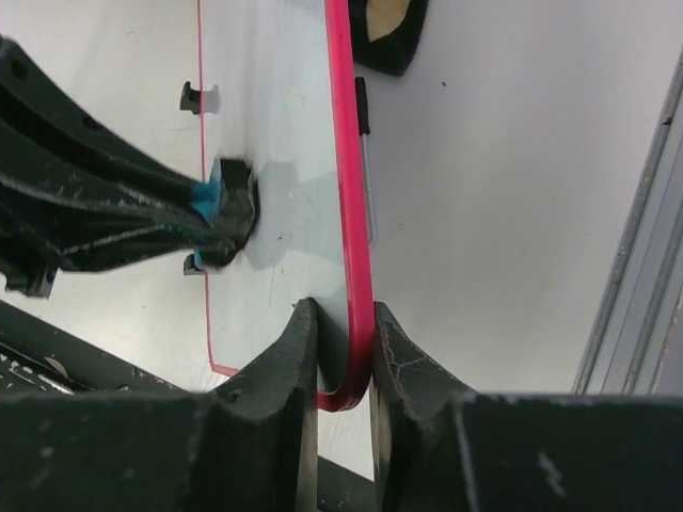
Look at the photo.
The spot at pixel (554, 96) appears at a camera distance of 367 mm.
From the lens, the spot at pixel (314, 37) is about 142 mm away.
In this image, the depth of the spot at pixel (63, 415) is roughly 34 mm.
